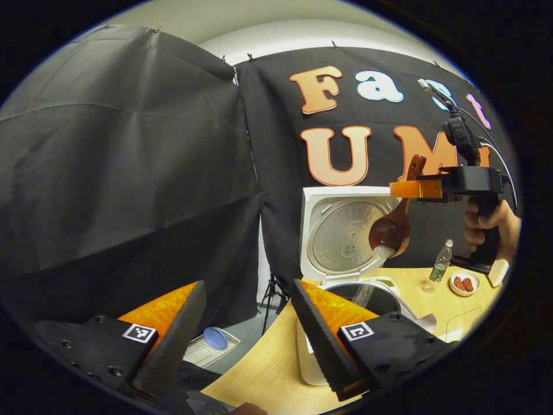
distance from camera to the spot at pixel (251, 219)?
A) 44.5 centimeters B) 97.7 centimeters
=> B
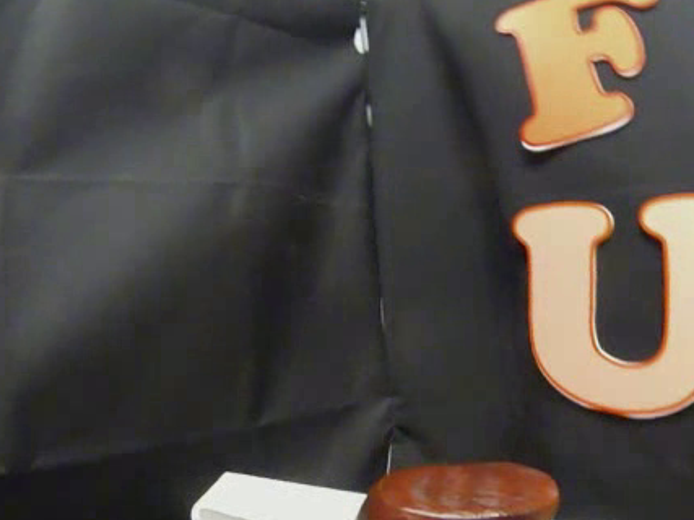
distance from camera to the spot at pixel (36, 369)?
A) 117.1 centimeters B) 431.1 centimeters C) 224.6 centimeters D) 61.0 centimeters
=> D
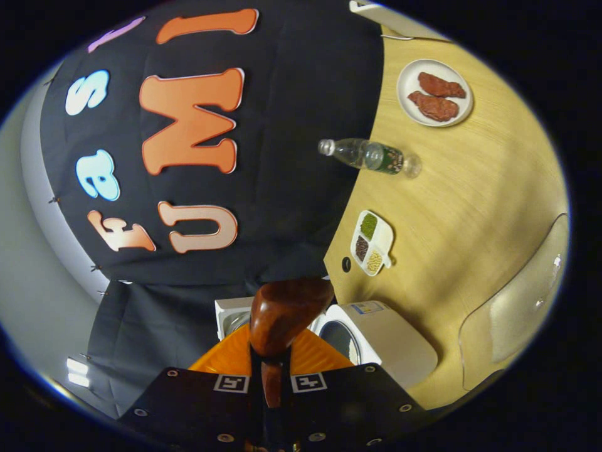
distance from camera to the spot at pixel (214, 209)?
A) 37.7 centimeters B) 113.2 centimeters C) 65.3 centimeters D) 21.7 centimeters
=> C
